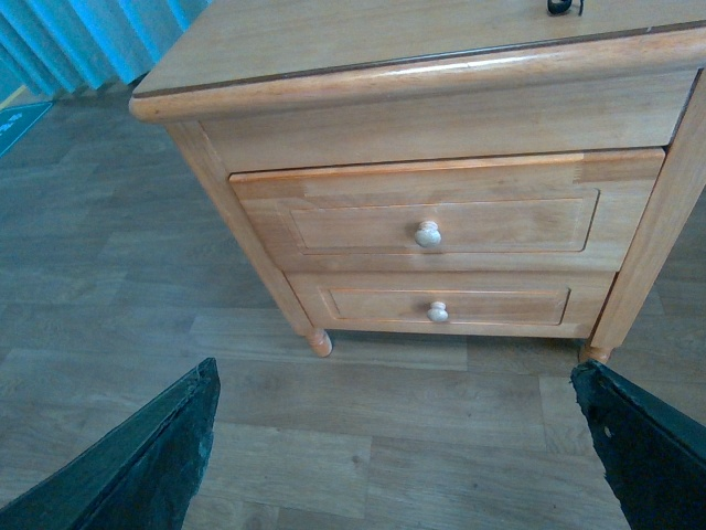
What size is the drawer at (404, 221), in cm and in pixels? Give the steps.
Physical size ≈ 37.0 cm
Opposite edges: (256, 230), (643, 209)
Size in pixels = √((643 - 256)² + (230 - 209)²) = 388 px
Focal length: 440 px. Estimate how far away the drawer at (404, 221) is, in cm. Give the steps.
Distance from the camera = focal length × physical size / size in pixels = 440 × 37.0 / 388 = 42.0 cm
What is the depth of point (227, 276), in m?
0.915
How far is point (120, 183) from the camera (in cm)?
124.1
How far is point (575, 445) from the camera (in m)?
0.581
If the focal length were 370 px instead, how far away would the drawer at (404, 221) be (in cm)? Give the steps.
Distance from the camera = focal length × physical size / size in pixels = 370 × 37.0 / 388 = 35.3 cm
